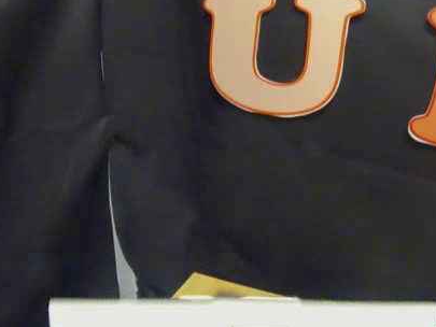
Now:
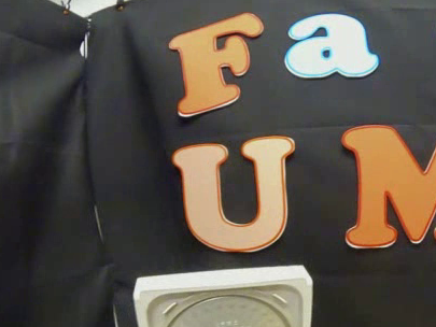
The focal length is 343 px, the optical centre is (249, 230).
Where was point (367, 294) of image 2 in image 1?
[416, 199]
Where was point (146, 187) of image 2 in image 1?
[167, 39]
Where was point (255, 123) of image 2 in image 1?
out of view
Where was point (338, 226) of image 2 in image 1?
[403, 109]
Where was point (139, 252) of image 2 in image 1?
[147, 106]
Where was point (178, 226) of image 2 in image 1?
[198, 79]
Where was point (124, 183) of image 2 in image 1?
[141, 29]
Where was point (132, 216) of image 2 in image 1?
[145, 68]
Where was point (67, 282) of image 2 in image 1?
[54, 142]
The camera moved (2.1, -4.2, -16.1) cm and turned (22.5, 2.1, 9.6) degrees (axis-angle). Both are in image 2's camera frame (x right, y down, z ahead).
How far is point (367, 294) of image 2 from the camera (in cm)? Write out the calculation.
Match in image 1: (416, 199)
Lens distortion: too large to triangulate
Depth ≈ 74.1 cm
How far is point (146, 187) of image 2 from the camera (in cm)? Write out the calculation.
Match in image 1: (167, 39)
Lens distortion: too large to triangulate
Depth ≈ 94.3 cm
